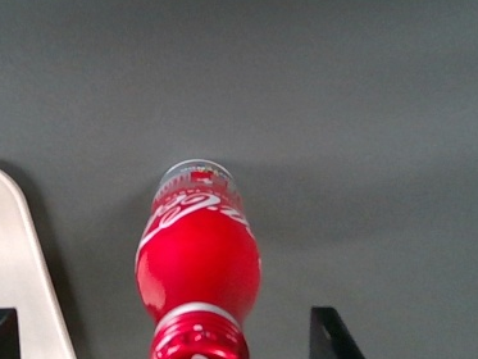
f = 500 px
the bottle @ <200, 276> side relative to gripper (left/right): right
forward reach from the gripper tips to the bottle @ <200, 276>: 11 mm
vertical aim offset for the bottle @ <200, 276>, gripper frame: up: 9 mm
